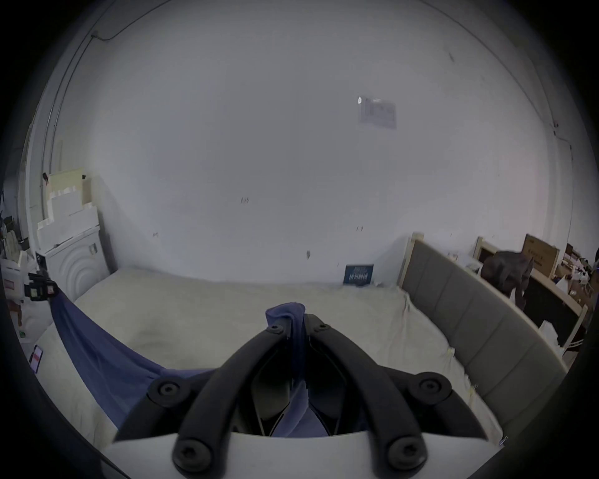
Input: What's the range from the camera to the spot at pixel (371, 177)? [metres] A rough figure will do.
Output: The depth is 0.84 metres.
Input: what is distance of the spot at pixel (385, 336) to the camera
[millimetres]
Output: Estimated at 583 millimetres.
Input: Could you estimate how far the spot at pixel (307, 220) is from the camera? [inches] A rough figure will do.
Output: It's roughly 36 inches from the lens.
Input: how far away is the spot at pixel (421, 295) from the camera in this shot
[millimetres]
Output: It's about 714 millimetres away.
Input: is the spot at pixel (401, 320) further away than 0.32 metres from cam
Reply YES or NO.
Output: YES
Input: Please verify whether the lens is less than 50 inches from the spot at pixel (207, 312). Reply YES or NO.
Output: YES
